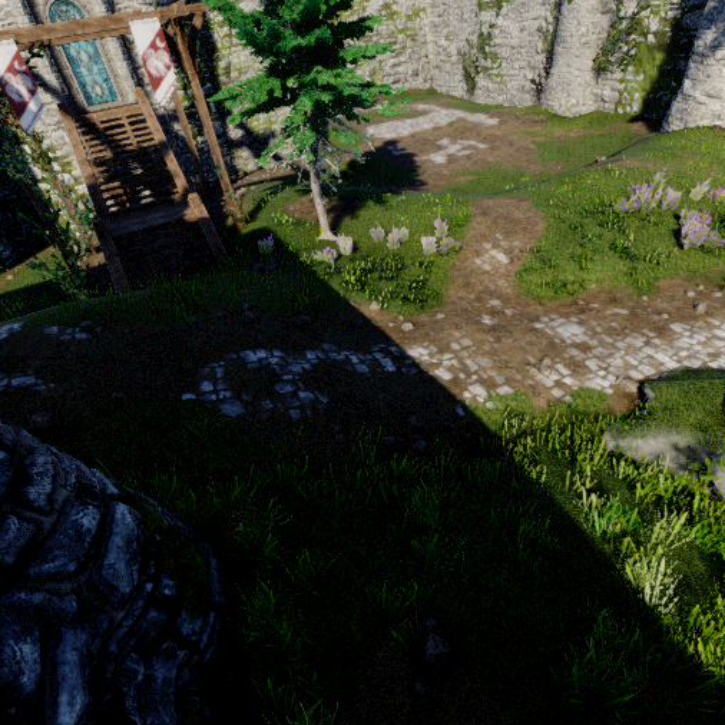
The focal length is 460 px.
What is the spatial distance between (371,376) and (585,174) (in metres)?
13.3

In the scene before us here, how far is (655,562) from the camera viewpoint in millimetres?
5703

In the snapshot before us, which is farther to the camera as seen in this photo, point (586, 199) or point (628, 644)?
point (586, 199)

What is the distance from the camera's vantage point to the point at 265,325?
10.6 m

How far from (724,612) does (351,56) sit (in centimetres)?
1500

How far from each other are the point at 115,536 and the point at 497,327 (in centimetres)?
980

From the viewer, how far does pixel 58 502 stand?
3710mm

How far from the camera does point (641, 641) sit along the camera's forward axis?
15.4ft

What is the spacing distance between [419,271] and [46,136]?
19076 millimetres

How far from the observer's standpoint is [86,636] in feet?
11.8

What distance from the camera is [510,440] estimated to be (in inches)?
341

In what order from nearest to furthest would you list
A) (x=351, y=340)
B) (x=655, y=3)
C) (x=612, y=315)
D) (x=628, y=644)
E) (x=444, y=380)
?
(x=628, y=644)
(x=444, y=380)
(x=351, y=340)
(x=612, y=315)
(x=655, y=3)

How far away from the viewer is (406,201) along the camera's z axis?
1836 cm

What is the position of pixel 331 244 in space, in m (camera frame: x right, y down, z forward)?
(-1.06, -4.14, 16.26)

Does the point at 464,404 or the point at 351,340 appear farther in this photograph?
the point at 351,340

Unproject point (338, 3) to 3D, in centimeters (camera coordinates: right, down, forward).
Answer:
(-63, -972, 1276)

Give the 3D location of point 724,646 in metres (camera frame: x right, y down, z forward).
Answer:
(3.90, 3.06, 4.81)

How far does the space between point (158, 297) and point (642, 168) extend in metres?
17.1

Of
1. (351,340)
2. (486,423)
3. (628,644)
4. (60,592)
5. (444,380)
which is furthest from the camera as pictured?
(351,340)

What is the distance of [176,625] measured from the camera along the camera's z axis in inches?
177

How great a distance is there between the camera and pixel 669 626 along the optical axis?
508 centimetres

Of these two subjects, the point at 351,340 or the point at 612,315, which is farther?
the point at 612,315

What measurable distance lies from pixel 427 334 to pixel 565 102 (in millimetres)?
23683
